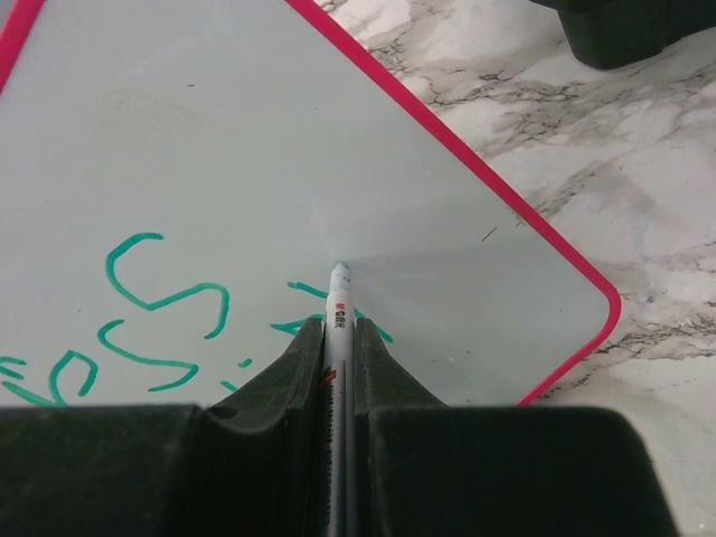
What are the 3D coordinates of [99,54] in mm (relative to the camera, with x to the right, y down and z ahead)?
(-83, -69, 137)

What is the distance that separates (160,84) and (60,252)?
0.08m

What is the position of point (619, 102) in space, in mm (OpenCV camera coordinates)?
(157, -103, 265)

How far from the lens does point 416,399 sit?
0.266 feet

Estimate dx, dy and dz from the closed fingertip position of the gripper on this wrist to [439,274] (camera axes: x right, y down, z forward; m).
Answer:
(0.041, -0.018, 0.049)

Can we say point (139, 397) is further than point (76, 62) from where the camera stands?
Yes

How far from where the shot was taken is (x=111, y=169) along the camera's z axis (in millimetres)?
154

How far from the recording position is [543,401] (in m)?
0.26

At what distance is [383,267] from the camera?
192 millimetres

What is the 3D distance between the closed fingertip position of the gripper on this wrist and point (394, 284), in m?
0.05

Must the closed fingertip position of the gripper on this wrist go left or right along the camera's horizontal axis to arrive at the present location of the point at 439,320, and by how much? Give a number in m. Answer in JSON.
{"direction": "right", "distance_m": 0.043}

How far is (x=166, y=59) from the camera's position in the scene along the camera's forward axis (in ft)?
0.46

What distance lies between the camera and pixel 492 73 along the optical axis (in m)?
0.31

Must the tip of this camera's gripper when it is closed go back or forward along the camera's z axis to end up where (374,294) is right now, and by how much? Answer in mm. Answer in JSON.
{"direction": "forward", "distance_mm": 49}

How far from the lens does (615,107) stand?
0.872 ft

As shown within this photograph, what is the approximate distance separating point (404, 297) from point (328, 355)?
96mm

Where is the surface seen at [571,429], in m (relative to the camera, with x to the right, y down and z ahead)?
(0.017, 0.013, 0.035)

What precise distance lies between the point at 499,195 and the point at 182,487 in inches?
6.82

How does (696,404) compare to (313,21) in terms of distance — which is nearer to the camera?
(313,21)

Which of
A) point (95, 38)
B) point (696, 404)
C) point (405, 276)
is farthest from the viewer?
point (696, 404)

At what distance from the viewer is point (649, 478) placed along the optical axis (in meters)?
0.04

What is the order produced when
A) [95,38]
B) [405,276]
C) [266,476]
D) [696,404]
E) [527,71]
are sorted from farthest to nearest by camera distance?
[527,71], [696,404], [405,276], [95,38], [266,476]

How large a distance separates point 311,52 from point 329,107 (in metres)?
0.02

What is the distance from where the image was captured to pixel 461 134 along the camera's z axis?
31.8 centimetres

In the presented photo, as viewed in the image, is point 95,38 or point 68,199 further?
point 68,199

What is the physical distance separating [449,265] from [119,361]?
0.504 ft

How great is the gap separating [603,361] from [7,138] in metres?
0.29
